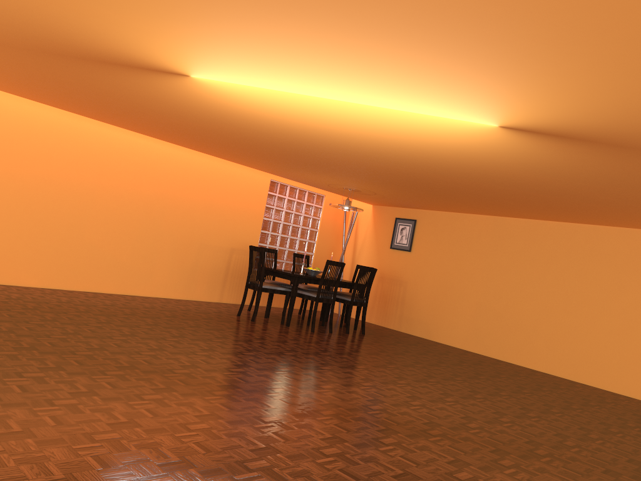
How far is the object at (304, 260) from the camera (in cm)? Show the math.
Edges: (305, 250), (302, 274)
Real size ≈ 28.5 cm
Apparent size = √((305 - 302)² + (274 - 250)²) = 24 px
Focal length ≈ 560 px
Depth = focal length × real size / apparent size = 560 × 28.5 / 24 = 665.0 cm
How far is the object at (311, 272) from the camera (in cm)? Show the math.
Edges: (301, 270), (322, 271)
Real size ≈ 25.3 cm
Apparent size = √((322 - 301)² + (271 - 270)²) = 21 px
Depth = focal length × real size / apparent size = 560 × 25.3 / 21 = 674.7 cm
